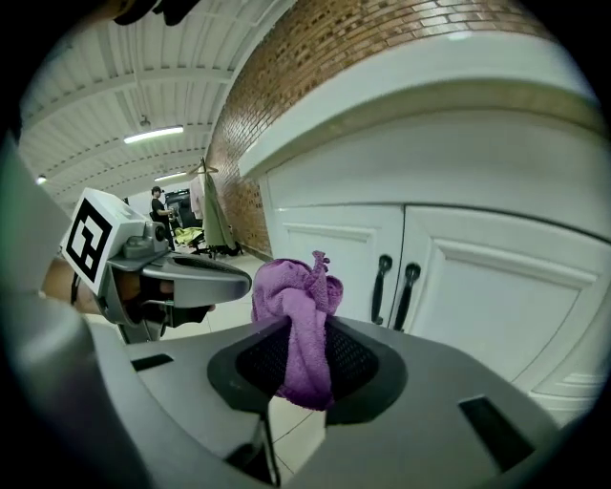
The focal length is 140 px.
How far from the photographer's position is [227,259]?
203.6 cm

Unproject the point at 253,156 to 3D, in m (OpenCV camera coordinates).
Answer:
(-0.113, -0.183, 0.258)

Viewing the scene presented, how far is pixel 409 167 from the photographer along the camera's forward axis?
4.87 inches

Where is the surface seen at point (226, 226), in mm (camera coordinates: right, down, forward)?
(-1112, -255, 1803)

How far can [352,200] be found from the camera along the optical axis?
188 mm

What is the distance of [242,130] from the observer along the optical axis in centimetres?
126.6

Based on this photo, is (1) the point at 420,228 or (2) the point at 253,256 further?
(2) the point at 253,256

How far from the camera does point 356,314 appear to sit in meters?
0.249

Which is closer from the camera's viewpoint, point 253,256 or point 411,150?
point 411,150

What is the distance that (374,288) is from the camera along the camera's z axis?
0.598 ft

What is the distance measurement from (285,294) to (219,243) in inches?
79.28

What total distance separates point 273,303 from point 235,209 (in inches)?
94.85

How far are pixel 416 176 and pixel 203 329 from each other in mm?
1252

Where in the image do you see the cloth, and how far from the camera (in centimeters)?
(303, 324), 8.9 centimeters

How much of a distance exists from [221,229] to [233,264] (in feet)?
1.601

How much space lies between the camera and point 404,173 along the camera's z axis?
0.129 m

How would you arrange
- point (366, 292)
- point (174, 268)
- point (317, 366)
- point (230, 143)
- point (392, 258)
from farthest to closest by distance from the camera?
point (230, 143), point (366, 292), point (392, 258), point (174, 268), point (317, 366)

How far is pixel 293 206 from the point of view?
28.7 centimetres
